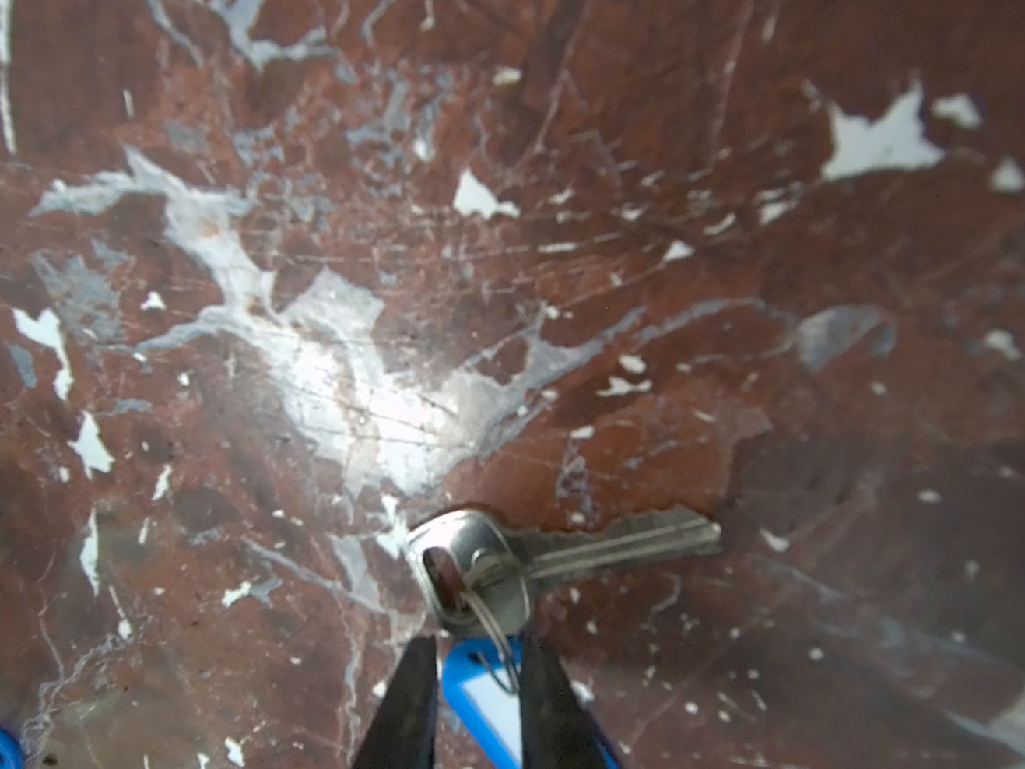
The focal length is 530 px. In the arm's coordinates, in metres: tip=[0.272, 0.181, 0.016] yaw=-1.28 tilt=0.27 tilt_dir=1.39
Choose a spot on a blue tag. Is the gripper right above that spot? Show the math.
Blue tag: pixel (488, 707)
Going straight down, the gripper lands at: (473, 633)
Offset right in the image ≈ 0.003 m
Offset up in the image ≈ -0.017 m
Image right, in the arm's axes = (cos(yaw), sin(yaw)) = (cos(-1.28), sin(-1.28)) = (0.287, -0.958)
Image up, in the arm's axes = (-sin(yaw), cos(yaw)) = (0.958, 0.287)
Move = offset right * image right + offset up * image up = 0.003 * (0.287, -0.958) + (-0.017) * (0.958, 0.287) = (-0.015, -0.008) m
New position = tip + move = (0.272, 0.181) + (-0.015, -0.008) = (0.257, 0.173) m
Length of the move = sqrt((-0.015)^2 + (-0.008)^2) = 0.017 m
Lined up (within 0.02 m)? 0.017 < 0.02, so yes
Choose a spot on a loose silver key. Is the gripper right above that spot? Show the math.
Loose silver key: pixel (552, 549)
Going straight down, the gripper lands at: (473, 633)
Offset right in the image ≈ 0.014 m
Offset up in the image ≈ 0.020 m
Image right, in the arm's axes = (cos(yaw), sin(yaw)) = (cos(-1.28), sin(-1.28)) = (0.287, -0.958)
Image up, in the arm's axes = (-sin(yaw), cos(yaw)) = (0.958, 0.287)
Move = offset right * image right + offset up * image up = 0.014 * (0.287, -0.958) + 0.020 * (0.958, 0.287) = (0.023, -0.008) m
New position = tip + move = (0.272, 0.181) + (0.023, -0.008) = (0.295, 0.173) m
Length of the move = sqrt(0.023^2 + (-0.008)^2) = 0.024 m
Lined up (within 0.02 m)? 0.024 >= 0.02, so no
